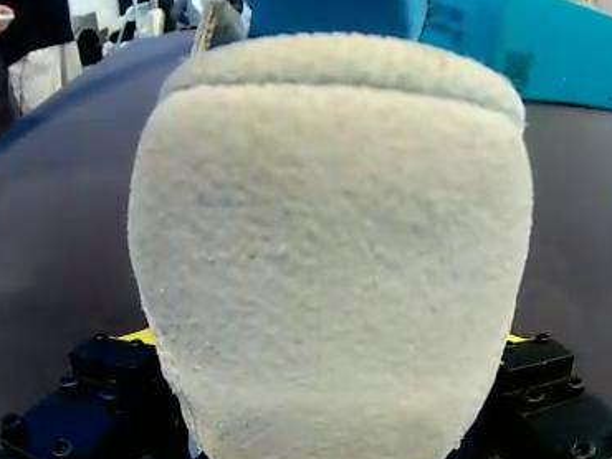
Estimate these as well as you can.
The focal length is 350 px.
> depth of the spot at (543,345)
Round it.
Roughly 7 centimeters from the viewpoint.
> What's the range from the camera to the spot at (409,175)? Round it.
It's 5 centimeters away.
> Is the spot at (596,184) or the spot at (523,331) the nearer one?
That would be the spot at (523,331).
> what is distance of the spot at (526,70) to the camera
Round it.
32 centimeters, roughly.
